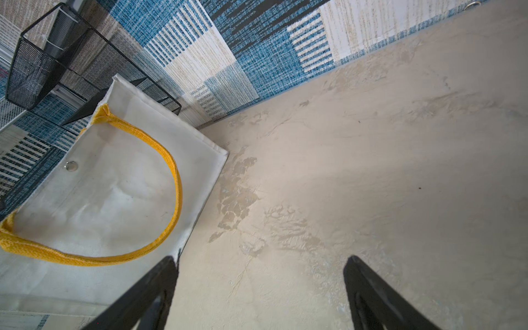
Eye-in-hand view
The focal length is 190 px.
Left/right offset of the bag at 114,186 with respect to the end effector? I need it in inches. Roughly is fine. Say it as you would aloud. Answer: Left: nine inches.
how far forward must the claw go to be level with the bag at 114,186
I need it in inches. Roughly is fine. Say it as you would aloud. Answer: Seven inches.
